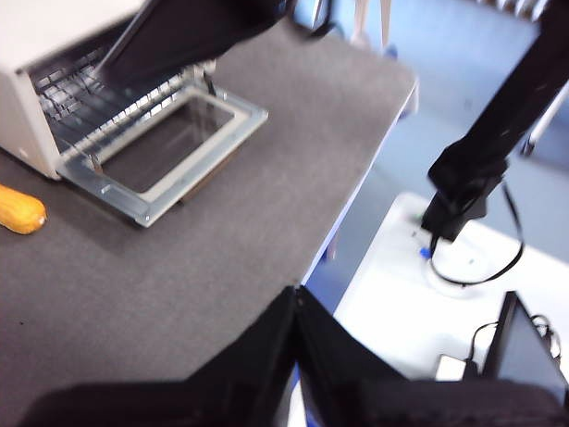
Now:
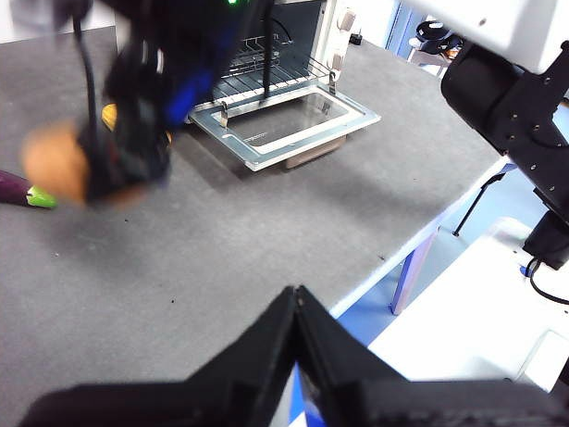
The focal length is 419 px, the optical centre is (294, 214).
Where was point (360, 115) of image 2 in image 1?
[247, 116]
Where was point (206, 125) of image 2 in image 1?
[79, 179]
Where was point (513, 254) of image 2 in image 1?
[413, 236]
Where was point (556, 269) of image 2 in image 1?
[452, 240]
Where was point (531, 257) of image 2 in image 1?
[430, 236]
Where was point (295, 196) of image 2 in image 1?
[198, 234]
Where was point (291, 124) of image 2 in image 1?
[178, 138]
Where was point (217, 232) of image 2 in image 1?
[125, 305]
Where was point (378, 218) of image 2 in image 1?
[286, 233]
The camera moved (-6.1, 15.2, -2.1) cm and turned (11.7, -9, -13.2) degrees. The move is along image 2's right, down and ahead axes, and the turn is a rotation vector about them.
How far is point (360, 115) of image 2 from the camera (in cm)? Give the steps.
Same point in image 1: (247, 116)
Lens distortion: small
Without the rotation = (247, 116) rotated by (-11.7, 9, 13.2) degrees = (326, 202)
Parallax in y = 202 - 115 = 87 px
Pixels from centre = 202 - 214 = -12 px
Depth = (focal length · move down - pixels from centre · move ahead) / parallax = (419 · 15.2 - (-12) · (-2.1)) / 87 = (6368.8 - 25.2) / 87 = 6343.6 / 87 = 72.9 cm
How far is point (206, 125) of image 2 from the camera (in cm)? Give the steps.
Same point in image 1: (79, 179)
Lens distortion: small
Without the rotation = (79, 179) rotated by (-11.7, 9, 13.2) degrees = (160, 226)
Parallax in y = 226 - 125 = 101 px
Pixels from centre = 226 - 214 = 12 px
Depth = (focal length · move down - pixels from centre · move ahead) / parallax = (419 · 15.2 - 12 · (-2.1)) / 101 = (6368.8 - (-25.2)) / 101 = 6394 / 101 = 63.3 cm
